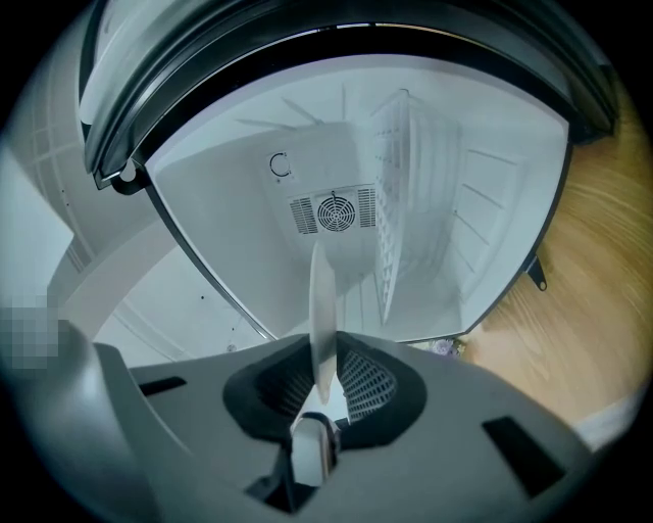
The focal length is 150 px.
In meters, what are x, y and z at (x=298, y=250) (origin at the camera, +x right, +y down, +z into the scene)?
(-0.076, -0.024, 0.404)

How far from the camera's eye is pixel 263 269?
28.2 centimetres

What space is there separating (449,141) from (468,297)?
297mm

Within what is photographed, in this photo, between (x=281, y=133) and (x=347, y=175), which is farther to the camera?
(x=347, y=175)

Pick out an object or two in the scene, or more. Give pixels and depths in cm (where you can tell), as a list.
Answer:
- plate (321, 318)
- fan vent (334, 214): 31.7 cm
- wire shelf (403, 205)

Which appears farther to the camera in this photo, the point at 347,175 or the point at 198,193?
the point at 347,175

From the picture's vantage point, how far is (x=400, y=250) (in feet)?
0.567

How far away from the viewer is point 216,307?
2.522 meters

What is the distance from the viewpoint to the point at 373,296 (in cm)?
35.1

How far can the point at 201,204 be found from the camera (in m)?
0.151

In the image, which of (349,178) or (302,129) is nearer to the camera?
(302,129)

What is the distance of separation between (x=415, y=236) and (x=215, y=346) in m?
3.384

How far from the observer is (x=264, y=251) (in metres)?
0.291

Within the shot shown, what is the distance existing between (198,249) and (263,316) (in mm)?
169

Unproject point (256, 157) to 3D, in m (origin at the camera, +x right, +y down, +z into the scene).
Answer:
(-0.133, -0.192, 0.245)

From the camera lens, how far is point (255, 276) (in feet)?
0.838

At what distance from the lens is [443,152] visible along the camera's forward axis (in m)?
0.214

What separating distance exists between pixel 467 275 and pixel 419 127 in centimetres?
28.5
